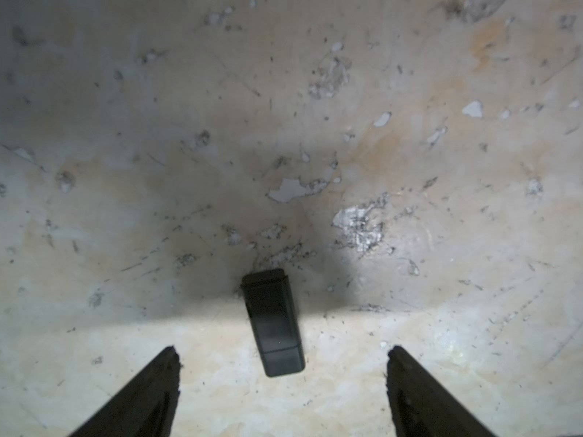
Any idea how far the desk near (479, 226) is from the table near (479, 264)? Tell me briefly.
Estimated: 1.8 centimetres.
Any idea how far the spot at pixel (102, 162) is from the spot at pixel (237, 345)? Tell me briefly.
Estimated: 9.5 centimetres.
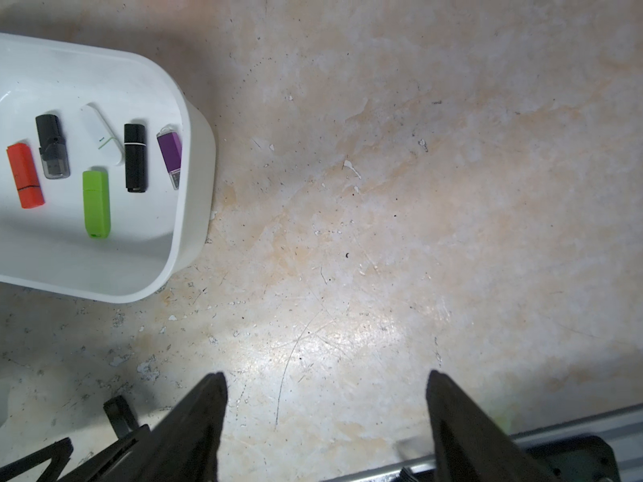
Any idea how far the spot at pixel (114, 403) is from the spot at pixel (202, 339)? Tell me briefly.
Estimated: 11.0 centimetres.
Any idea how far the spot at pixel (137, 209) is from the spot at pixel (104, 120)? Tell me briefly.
Estimated: 8.2 centimetres.
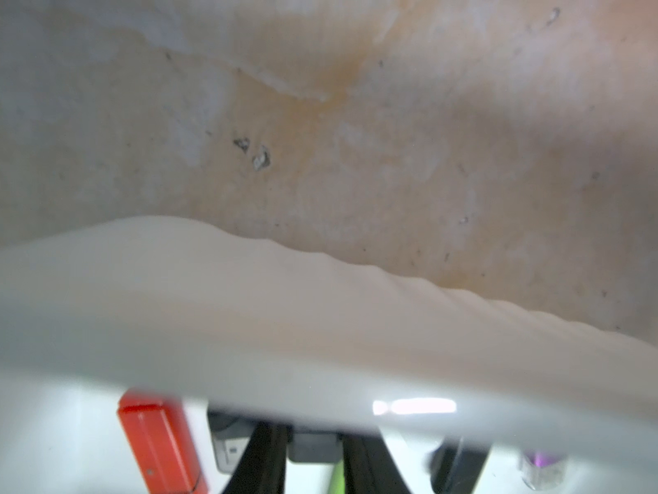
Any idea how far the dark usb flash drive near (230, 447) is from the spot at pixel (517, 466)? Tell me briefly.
Estimated: 12.4 centimetres.
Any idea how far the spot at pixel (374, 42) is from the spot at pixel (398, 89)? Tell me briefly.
Estimated: 1.3 centimetres.
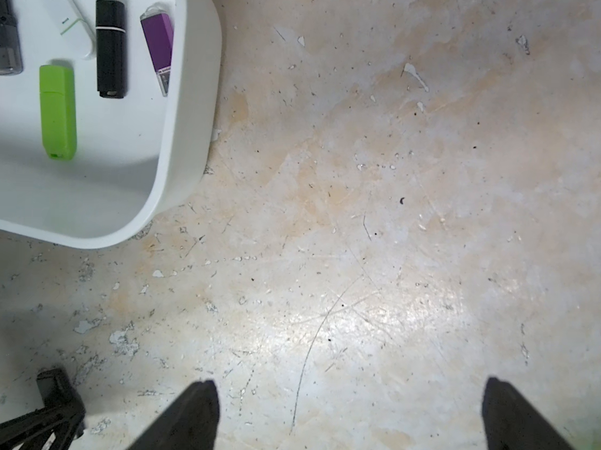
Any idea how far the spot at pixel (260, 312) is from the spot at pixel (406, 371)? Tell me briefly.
Estimated: 10.7 centimetres.
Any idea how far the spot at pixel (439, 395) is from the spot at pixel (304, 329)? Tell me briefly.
Estimated: 10.1 centimetres.
